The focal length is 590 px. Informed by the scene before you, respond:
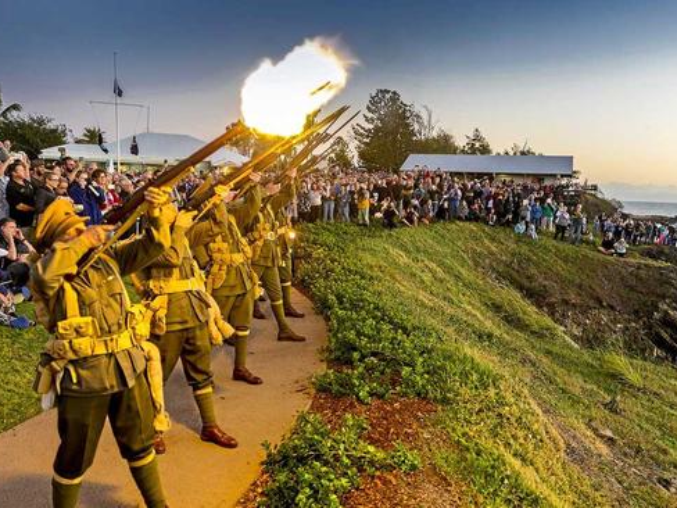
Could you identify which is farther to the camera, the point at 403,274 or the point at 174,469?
the point at 403,274

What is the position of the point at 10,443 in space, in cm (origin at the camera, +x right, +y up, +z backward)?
(-351, -203, -649)

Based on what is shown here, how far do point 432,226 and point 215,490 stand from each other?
936 inches

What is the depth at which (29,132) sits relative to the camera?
65957 millimetres

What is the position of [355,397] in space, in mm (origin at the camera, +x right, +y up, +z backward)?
(219, -1785, -7341)

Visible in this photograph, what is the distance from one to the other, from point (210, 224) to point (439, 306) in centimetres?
913

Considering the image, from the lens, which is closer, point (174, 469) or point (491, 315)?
point (174, 469)

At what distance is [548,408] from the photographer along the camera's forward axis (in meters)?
11.0

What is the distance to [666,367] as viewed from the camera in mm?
21593

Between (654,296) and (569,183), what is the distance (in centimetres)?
4187

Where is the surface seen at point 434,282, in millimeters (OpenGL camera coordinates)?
(3211, -945, -19500)

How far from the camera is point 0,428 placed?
6935mm

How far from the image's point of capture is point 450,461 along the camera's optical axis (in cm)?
617

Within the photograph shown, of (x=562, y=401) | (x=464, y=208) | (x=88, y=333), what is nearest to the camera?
(x=88, y=333)

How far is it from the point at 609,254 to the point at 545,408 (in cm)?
2586

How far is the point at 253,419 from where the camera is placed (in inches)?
278

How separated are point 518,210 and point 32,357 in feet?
95.8

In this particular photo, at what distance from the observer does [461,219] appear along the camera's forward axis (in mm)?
31918

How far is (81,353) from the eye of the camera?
4370 mm

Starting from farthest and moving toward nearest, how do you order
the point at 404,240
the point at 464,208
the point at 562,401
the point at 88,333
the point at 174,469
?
the point at 464,208 > the point at 404,240 > the point at 562,401 > the point at 174,469 > the point at 88,333

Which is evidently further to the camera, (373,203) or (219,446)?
(373,203)

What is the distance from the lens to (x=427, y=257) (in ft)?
75.4

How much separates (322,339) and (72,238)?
665cm
